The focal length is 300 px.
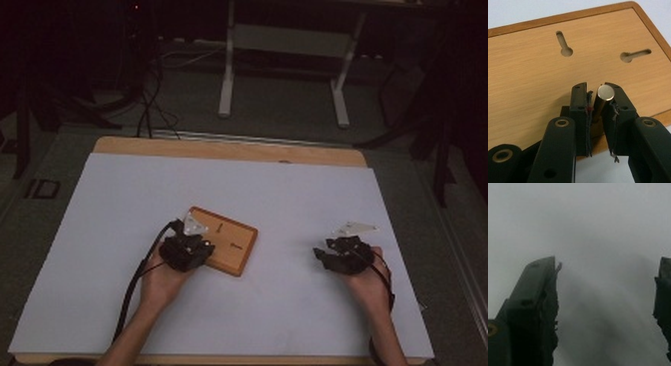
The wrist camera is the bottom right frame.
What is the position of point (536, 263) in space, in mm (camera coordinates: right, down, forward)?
(-14, -4, 96)

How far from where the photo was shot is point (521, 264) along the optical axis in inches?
5.08

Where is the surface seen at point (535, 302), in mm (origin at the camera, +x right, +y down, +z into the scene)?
(-11, 7, 73)

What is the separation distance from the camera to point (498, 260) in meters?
0.129

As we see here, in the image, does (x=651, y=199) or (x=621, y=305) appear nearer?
(x=621, y=305)

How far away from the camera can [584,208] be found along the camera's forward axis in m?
0.141

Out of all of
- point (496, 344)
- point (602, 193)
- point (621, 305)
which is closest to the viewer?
point (496, 344)

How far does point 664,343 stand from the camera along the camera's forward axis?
0.116m

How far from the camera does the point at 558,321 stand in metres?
0.118

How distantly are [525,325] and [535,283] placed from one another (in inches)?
0.55

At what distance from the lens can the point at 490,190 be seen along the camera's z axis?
0.143m

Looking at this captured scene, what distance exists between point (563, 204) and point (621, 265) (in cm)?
4.1

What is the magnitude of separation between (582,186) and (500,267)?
0.057 m

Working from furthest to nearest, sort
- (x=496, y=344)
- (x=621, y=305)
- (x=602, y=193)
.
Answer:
(x=602, y=193)
(x=621, y=305)
(x=496, y=344)

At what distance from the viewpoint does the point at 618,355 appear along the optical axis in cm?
11.4

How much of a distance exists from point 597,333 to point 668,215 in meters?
0.067

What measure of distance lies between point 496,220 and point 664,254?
0.257 ft

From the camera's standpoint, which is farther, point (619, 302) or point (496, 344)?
point (619, 302)

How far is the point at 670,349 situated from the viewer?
86mm

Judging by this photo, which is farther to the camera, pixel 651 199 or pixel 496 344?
pixel 651 199

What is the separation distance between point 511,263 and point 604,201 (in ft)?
0.175

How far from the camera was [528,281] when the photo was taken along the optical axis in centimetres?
8.3

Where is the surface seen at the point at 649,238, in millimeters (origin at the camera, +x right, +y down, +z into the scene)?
(32, -17, 136)
